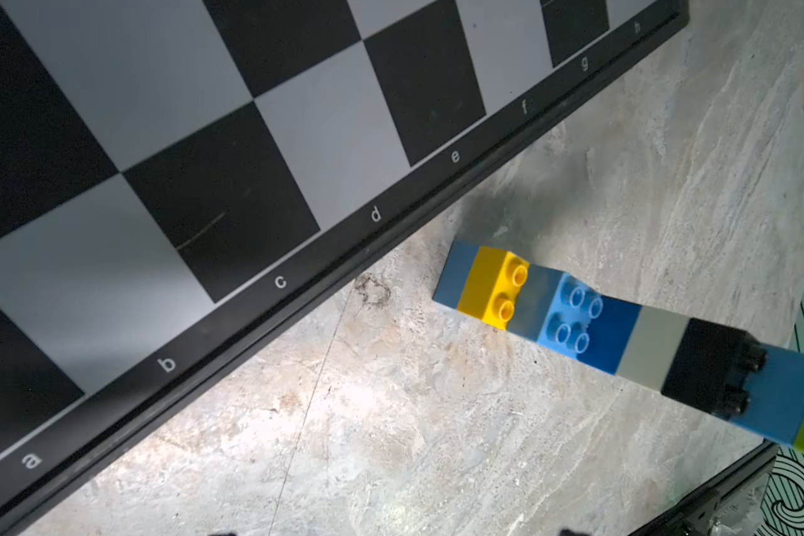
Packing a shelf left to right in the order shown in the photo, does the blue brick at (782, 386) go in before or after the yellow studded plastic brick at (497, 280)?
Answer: after
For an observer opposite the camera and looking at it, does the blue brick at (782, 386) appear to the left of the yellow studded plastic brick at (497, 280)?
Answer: yes
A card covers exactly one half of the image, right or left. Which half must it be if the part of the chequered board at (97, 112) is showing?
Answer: right
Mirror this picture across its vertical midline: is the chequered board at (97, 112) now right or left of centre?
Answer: right
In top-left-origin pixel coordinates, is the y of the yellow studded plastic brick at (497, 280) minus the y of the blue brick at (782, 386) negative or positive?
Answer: negative
